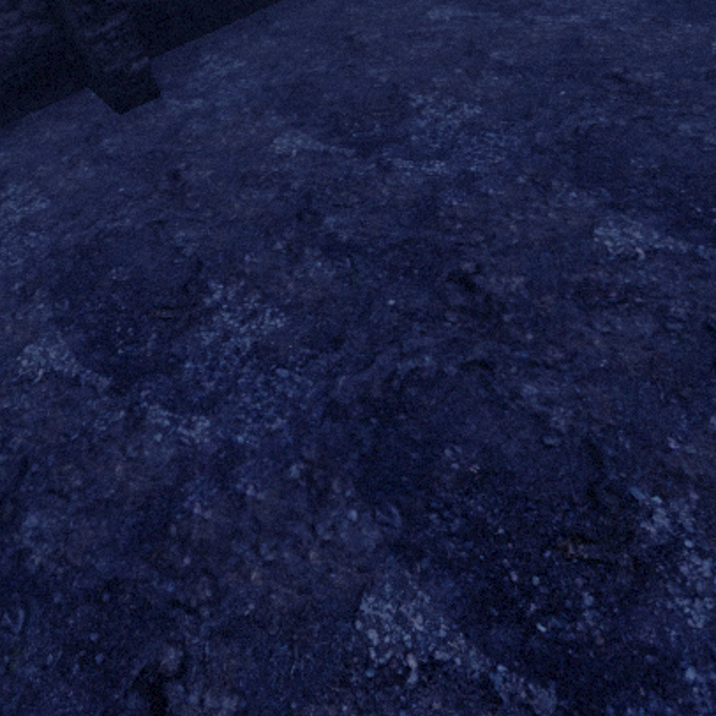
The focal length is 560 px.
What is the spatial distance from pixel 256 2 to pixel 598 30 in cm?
483

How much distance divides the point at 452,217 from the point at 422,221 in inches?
9.9

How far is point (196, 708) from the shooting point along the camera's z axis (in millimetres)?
2874

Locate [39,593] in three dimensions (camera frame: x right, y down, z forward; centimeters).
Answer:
(-188, 138, 322)

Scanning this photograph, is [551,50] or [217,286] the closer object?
[217,286]

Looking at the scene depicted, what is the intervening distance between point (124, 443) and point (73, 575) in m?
0.87

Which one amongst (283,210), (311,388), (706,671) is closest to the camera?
(706,671)

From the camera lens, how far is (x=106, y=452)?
12.3 ft

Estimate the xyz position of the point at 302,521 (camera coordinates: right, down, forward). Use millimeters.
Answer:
(-349, 950, 3407)

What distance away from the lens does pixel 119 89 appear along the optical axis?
21.1 feet

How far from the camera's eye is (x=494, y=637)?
119 inches

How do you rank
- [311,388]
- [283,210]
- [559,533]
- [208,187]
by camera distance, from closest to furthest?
[559,533] < [311,388] < [283,210] < [208,187]

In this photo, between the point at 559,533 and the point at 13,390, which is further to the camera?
the point at 13,390

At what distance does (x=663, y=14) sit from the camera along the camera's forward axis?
6.72 m

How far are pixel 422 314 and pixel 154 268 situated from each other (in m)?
2.41

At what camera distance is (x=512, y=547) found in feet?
10.7

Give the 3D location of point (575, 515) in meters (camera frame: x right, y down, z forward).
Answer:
(1.16, 0.84, 3.35)

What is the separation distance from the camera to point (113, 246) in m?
5.09

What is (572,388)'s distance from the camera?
3832 mm

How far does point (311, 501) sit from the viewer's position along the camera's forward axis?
3475 millimetres

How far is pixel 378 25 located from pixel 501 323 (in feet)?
17.7

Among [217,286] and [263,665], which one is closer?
[263,665]

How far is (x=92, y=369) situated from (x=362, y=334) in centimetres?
211
